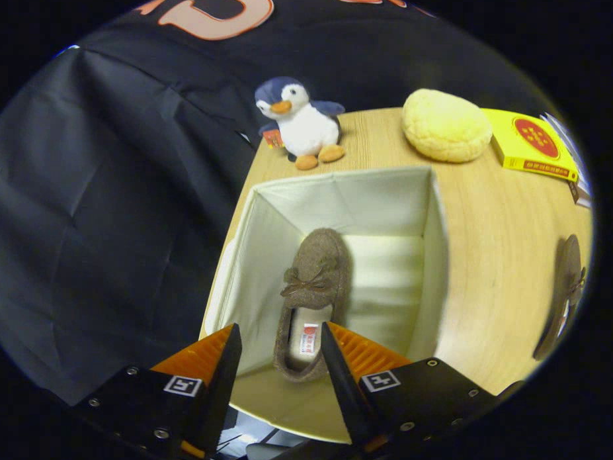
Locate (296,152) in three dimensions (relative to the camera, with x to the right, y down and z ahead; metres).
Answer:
(-0.016, -0.178, 0.412)

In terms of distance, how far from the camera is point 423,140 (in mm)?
279

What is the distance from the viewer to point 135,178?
0.519 m

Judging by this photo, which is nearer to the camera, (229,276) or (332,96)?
(229,276)

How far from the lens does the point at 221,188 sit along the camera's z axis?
0.790 m

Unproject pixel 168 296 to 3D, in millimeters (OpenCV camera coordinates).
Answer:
(-458, 259, 594)

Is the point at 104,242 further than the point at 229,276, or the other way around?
the point at 104,242

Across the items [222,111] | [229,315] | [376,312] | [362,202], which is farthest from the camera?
[222,111]

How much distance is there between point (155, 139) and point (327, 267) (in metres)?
0.736

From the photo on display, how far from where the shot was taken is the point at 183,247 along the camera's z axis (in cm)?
67.9

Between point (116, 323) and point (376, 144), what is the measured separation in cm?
88.9

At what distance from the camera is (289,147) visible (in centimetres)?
40.5

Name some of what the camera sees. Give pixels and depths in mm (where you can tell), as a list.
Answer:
- yellow flat box (530, 143)
- wooden counter (504, 256)
- open storage box (438, 256)
- yellow round bun-like cushion (444, 127): 240 mm
- plush penguin (299, 124): 356 mm

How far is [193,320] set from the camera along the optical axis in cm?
65.8

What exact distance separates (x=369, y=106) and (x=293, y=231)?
1.638ft

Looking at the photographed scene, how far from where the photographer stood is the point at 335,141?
39.7cm

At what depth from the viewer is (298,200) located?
0.769ft

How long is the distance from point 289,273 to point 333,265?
5.9 cm
